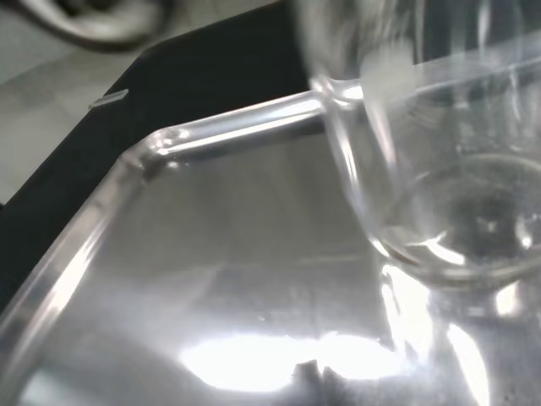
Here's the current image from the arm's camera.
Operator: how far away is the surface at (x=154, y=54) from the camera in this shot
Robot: around 65 cm
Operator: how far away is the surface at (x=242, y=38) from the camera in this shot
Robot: around 56 cm
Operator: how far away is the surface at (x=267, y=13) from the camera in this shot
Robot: around 60 cm
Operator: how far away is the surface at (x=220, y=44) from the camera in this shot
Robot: around 57 cm
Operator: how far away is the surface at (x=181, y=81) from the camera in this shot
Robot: around 52 cm
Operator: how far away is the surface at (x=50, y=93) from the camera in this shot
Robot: around 106 cm
